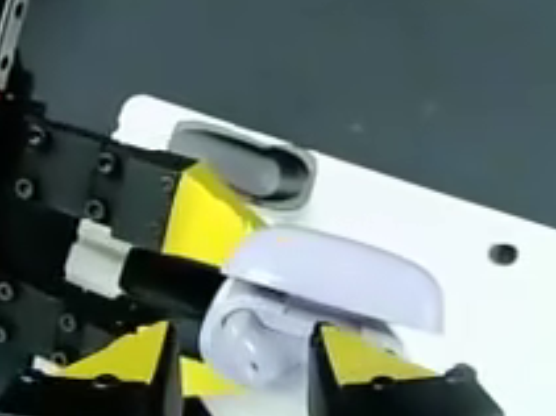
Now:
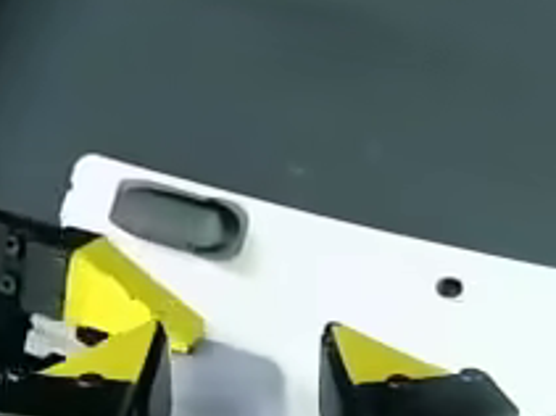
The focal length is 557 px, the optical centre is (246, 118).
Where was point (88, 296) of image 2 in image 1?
[191, 223]
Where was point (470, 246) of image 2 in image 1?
[521, 214]
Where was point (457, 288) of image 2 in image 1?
[511, 255]
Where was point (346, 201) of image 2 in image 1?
[404, 160]
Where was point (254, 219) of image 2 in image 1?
[319, 171]
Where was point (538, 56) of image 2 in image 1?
out of view
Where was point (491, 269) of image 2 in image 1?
[541, 239]
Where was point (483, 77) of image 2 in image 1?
[540, 49]
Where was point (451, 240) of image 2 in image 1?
[504, 207]
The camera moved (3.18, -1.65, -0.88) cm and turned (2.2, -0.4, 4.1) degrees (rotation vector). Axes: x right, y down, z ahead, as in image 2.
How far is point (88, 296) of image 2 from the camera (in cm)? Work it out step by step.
In image 1: (191, 223)
Lens distortion: too large to triangulate
Depth by eye ≈ 13.3 cm
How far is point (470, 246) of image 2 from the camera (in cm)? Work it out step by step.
In image 1: (521, 214)
Lens distortion: too large to triangulate
Depth by eye ≈ 26.0 cm
